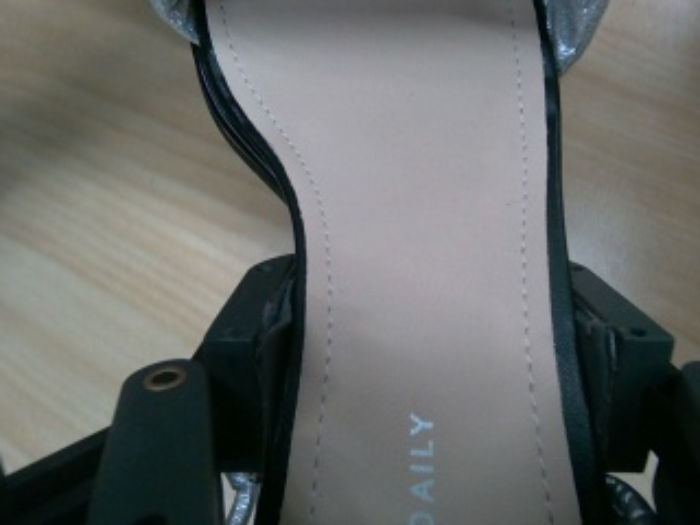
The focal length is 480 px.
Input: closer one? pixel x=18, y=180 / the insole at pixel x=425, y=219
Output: The insole at pixel x=425, y=219
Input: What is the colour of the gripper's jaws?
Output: Black
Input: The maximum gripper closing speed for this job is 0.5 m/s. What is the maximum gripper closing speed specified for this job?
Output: 0.5 m/s
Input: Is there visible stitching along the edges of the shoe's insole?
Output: Yes, a line of stitching runs along each side of the insole.
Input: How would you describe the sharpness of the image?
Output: Slightly soft and grainy
